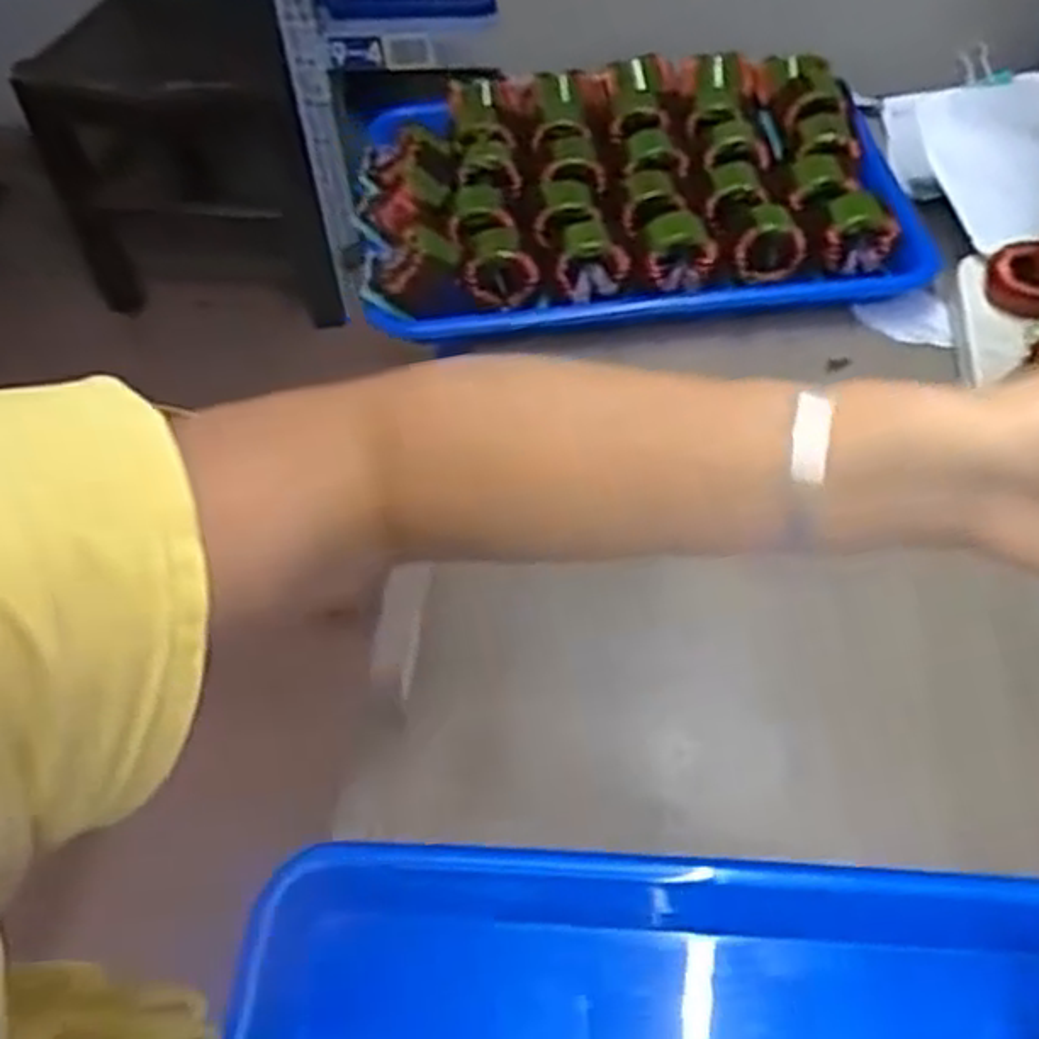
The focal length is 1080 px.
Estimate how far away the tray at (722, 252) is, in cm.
67.3
